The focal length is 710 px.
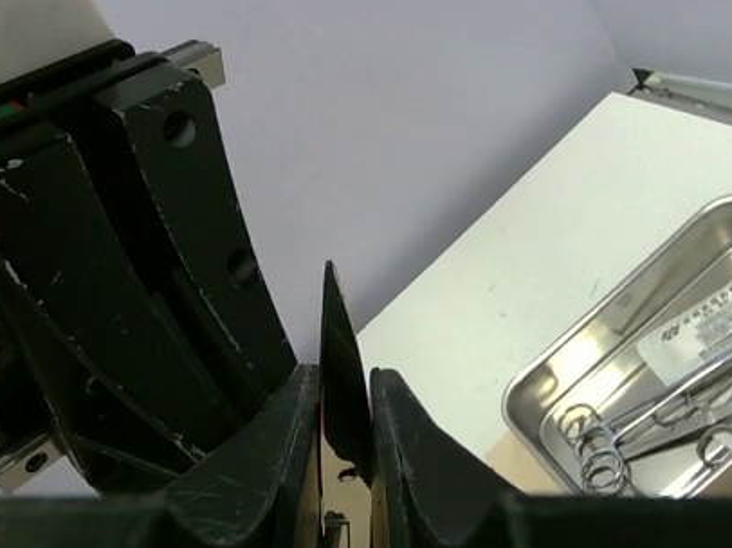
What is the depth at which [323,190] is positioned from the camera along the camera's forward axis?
727mm

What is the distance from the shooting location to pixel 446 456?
3.66 inches

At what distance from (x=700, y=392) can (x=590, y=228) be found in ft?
0.696

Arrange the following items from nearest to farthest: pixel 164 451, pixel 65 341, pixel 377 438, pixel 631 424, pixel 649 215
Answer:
pixel 377 438
pixel 65 341
pixel 164 451
pixel 631 424
pixel 649 215

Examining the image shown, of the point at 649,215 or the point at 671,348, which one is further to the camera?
the point at 649,215

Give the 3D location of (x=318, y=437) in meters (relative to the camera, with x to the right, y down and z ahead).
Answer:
(-0.009, 0.029, 0.128)

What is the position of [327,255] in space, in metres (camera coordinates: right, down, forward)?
(-0.042, -0.020, 0.760)

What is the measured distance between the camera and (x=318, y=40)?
65.9 centimetres

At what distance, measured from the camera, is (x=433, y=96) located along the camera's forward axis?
724mm

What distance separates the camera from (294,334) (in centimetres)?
78.7

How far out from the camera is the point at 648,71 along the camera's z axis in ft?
2.545

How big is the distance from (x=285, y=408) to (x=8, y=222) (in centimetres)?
5.6

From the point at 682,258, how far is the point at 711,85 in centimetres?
24.4

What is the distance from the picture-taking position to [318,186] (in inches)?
28.45

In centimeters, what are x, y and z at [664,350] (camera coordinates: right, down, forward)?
(21.6, 5.6, 51.7)

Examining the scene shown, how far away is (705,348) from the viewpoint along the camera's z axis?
49.7cm

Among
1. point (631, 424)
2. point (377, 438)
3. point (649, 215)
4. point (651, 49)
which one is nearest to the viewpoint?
point (377, 438)

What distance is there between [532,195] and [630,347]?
23.7cm

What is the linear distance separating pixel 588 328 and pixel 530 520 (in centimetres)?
52.6

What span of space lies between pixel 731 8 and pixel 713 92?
11.3 cm

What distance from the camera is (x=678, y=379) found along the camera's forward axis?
495 millimetres

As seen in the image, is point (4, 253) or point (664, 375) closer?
point (4, 253)

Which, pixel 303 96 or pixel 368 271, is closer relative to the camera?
pixel 303 96
